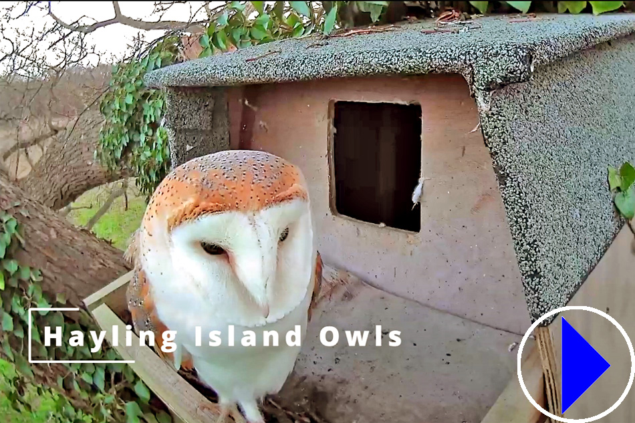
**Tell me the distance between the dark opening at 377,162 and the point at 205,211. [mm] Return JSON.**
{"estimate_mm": 421}

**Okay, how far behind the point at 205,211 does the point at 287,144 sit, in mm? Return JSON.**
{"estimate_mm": 341}

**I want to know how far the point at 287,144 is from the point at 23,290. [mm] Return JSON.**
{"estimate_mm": 375}

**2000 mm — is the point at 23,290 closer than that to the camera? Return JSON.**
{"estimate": true}

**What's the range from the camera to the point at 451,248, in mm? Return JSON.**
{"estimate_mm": 910}

